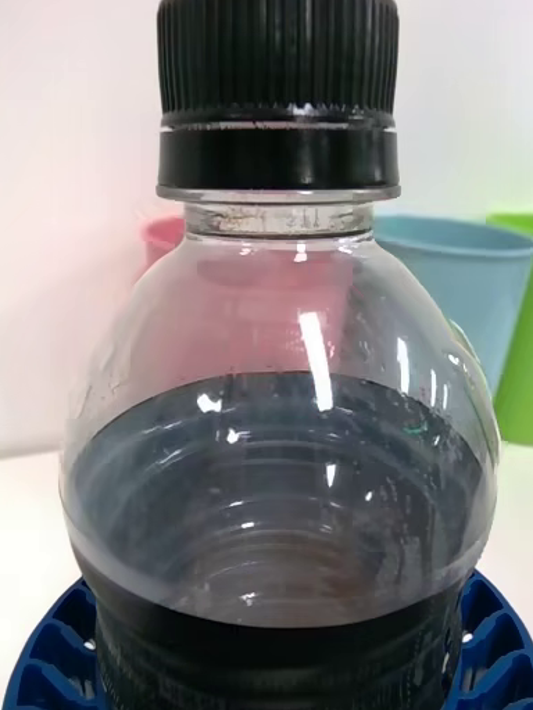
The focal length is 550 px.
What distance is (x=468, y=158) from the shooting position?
56.6cm

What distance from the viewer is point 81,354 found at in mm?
510

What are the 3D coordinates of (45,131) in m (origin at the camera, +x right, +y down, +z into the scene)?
(-0.171, -0.174, 0.433)

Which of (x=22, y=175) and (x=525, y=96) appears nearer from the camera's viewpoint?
(x=22, y=175)

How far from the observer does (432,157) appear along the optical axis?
1.804 feet

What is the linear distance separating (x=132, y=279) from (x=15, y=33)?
0.647 feet

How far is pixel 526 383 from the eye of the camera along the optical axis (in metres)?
0.56

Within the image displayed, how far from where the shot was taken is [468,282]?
423 millimetres

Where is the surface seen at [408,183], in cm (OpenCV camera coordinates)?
(14.4, -17.3, 55.2)

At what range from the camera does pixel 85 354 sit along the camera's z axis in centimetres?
51.1

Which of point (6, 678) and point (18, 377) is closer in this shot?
point (6, 678)

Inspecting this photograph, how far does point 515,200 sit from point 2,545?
61.1cm

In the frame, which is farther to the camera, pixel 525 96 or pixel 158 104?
pixel 525 96

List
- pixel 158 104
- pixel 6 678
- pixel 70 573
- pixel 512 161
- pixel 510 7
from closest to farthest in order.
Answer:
pixel 6 678 < pixel 70 573 < pixel 158 104 < pixel 510 7 < pixel 512 161

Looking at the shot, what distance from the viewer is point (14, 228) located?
17.79 inches

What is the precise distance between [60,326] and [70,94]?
18.9 cm

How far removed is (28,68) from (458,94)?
0.39 meters

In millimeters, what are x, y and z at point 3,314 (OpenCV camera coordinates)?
(-225, -35, 475)

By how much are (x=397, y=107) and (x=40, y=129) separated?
1.034 feet

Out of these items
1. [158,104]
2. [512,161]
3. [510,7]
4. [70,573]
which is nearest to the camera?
[70,573]

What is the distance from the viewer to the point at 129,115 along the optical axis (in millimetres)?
446

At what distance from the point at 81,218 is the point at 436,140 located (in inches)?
13.72

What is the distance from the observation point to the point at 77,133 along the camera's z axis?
440 millimetres
